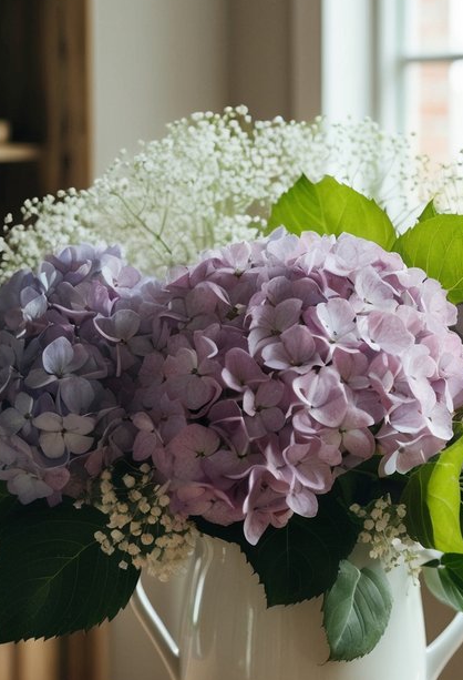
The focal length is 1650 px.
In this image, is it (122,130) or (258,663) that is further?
(122,130)

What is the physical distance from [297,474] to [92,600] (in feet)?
0.69

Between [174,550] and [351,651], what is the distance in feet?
0.51

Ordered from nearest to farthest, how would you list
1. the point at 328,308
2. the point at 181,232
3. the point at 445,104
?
the point at 328,308 < the point at 181,232 < the point at 445,104

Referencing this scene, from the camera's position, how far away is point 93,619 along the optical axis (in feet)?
4.06

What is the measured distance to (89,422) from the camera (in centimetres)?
120

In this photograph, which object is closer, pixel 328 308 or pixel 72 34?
pixel 328 308

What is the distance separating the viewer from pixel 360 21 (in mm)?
2930

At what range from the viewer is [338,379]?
1.14 meters

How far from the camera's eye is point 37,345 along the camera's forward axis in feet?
4.02

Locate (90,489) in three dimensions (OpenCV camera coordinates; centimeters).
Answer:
(-11, 11, 124)

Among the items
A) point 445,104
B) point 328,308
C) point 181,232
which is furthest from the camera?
point 445,104

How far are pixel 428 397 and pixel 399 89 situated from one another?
1867 mm

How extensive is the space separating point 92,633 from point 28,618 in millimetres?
1693

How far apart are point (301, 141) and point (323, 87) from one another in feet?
4.83

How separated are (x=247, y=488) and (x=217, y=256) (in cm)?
19

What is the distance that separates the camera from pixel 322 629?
128 cm

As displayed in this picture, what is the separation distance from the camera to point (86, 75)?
9.43 ft

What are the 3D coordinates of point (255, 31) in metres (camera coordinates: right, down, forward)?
(0.04, -0.57, 3.03)

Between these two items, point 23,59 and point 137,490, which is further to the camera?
point 23,59

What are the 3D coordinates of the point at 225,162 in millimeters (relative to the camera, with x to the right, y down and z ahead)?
(-5, -150, 1393)

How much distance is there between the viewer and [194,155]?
1.38 m

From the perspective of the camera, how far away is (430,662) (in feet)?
4.56
